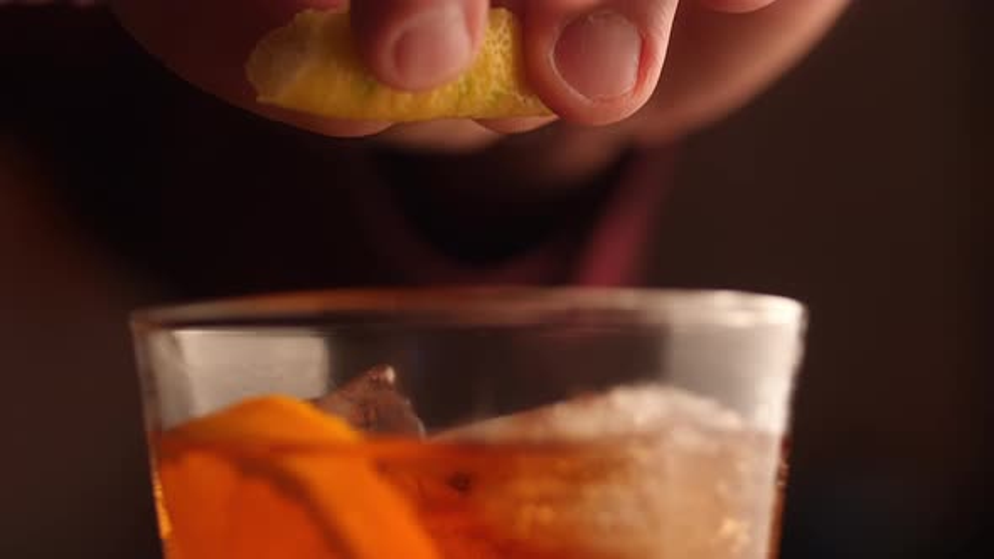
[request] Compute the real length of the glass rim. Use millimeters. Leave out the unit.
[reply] 90
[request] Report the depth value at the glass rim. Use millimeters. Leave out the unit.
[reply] 246
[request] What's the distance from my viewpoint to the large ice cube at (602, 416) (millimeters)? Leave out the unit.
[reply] 246
